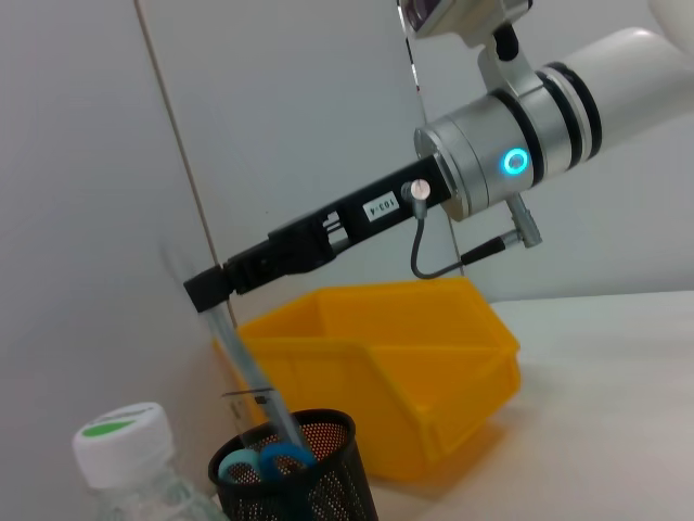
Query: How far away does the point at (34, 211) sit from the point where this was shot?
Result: around 19.1 in
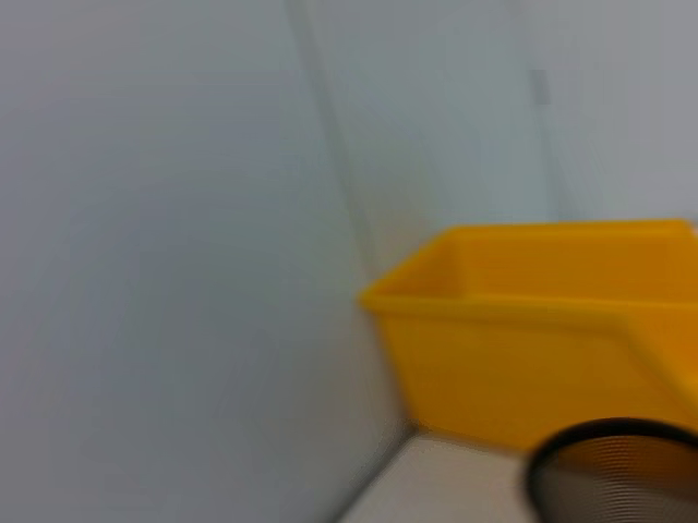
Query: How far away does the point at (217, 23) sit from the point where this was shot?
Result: around 15.4 in
